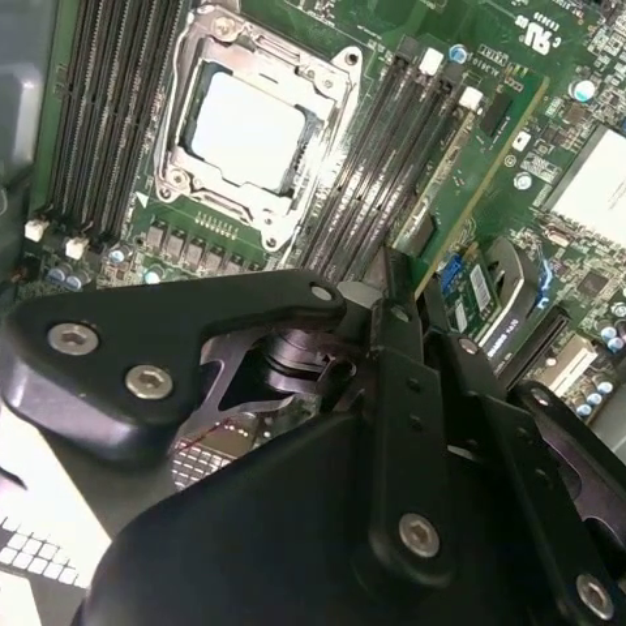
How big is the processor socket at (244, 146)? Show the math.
Actual size ≈ 8.3 cm
Edge pixels: (225, 214), (277, 36)
Apparent size = √((277 - 225)² + (214 - 36)²) = 185 px
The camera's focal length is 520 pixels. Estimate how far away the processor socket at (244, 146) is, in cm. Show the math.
Depth = focal length × actual size / apparent size = 520 × 8.3 / 185 = 23.3 cm
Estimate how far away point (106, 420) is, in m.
0.07
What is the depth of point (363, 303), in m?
0.13
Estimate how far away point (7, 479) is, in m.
0.07
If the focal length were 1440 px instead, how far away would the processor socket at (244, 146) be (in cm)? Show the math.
Depth = focal length × actual size / apparent size = 1440 × 8.3 / 185 = 64.6 cm
